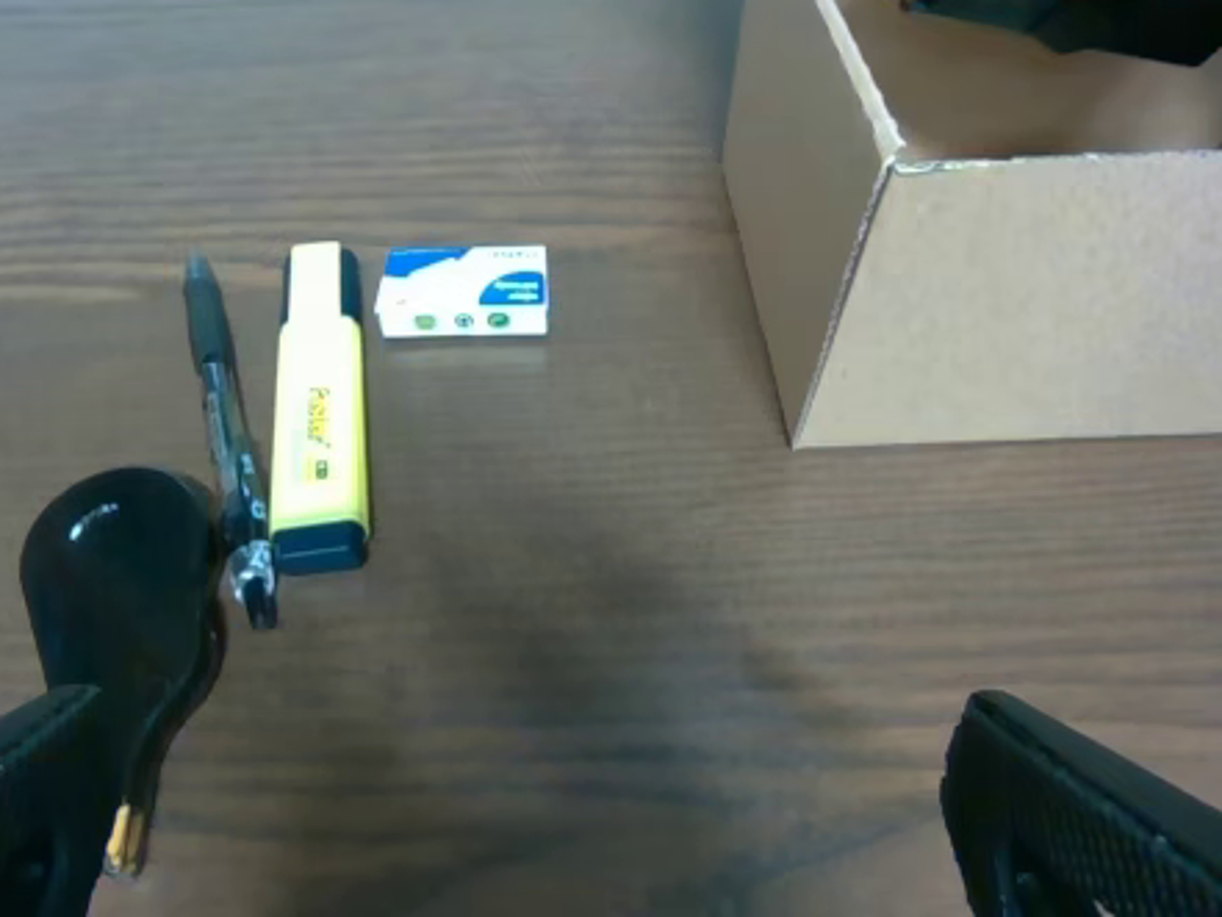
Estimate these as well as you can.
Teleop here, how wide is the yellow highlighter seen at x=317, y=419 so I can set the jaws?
0.025 m

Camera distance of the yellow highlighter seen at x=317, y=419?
0.249 m

